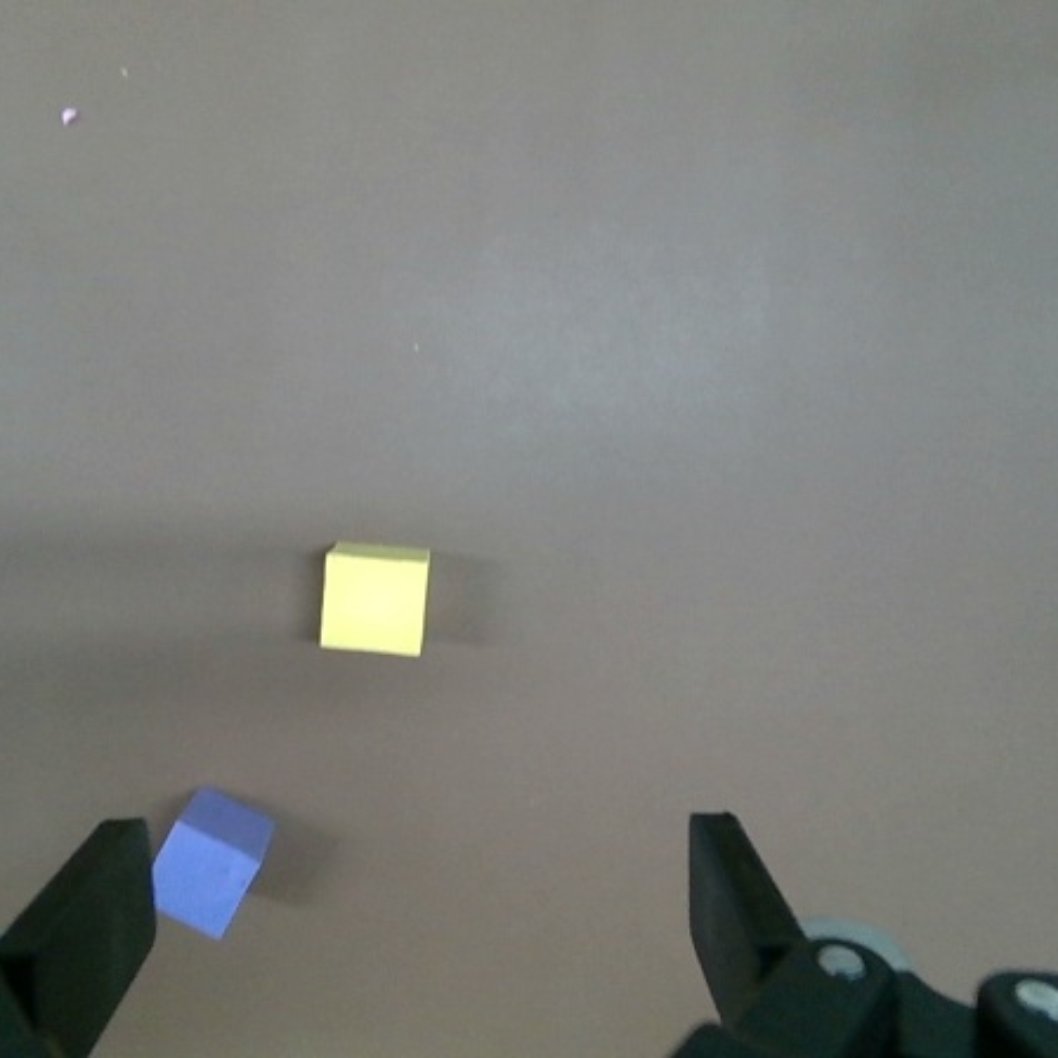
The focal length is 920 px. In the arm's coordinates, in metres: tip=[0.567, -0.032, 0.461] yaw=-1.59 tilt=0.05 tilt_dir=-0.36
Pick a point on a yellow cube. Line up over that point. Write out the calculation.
Yellow cube: at (374, 584)
Spot straight below the gripper: (450, 533)
Error right in the picture ~ -0.048 m
Error up in the picture ~ -0.025 m
Picture right, in the arm's axes = (cos(yaw), sin(yaw)) = (cos(-1.59), sin(-1.59)) = (-0.019, -1.000)
Picture up, in the arm's axes = (-sin(yaw), cos(yaw)) = (1.000, -0.019)
Move = error right * picture right + error up * picture up = -0.048 * (-0.019, -1.000) + (-0.025) * (1.000, -0.019) = (-0.024, 0.048) m
New position = tip + move = (0.567, -0.032) + (-0.024, 0.048) = (0.543, 0.016) m
Length of the move = sqrt((-0.024)**2 + 0.048**2) = 0.054 m
Lined up before the move (within 0.02 m)? 0.054 >= 0.02, so no
